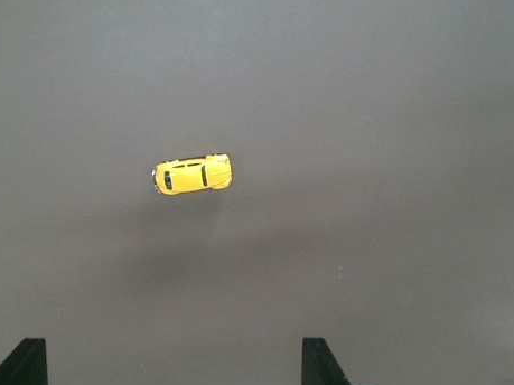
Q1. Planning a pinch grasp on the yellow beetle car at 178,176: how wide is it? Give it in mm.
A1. Best guess: 45 mm.

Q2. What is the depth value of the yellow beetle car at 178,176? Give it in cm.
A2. Around 58.9 cm.

